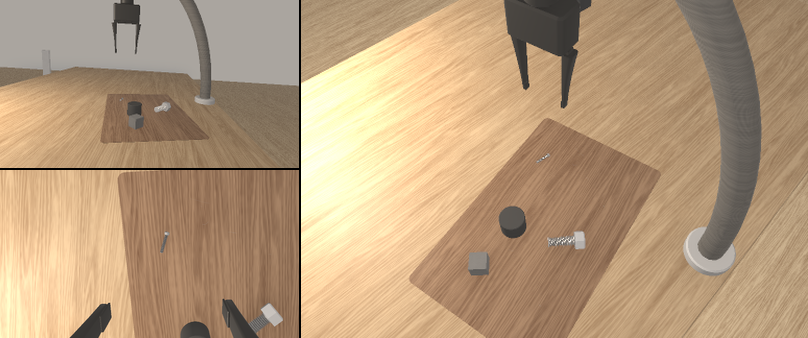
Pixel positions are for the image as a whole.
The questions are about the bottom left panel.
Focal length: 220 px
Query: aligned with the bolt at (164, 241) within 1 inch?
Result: Yes.
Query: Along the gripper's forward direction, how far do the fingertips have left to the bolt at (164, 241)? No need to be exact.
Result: I'd say 20 centimetres.
